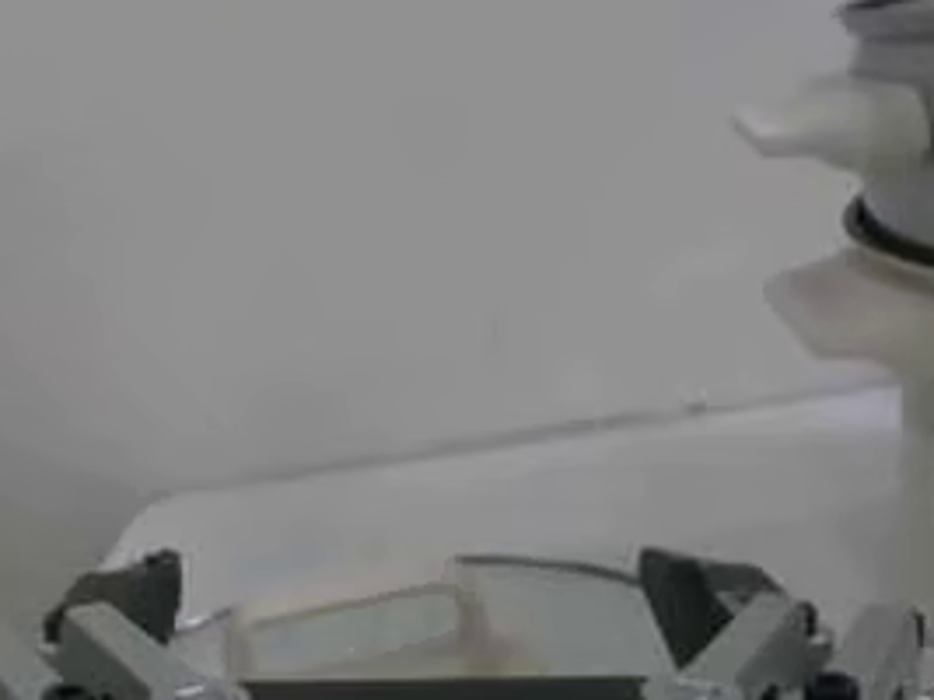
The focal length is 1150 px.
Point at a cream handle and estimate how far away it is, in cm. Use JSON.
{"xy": [851, 309], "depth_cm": 35.3}
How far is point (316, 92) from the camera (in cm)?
63.0
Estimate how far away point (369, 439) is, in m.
0.678
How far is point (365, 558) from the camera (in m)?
0.557
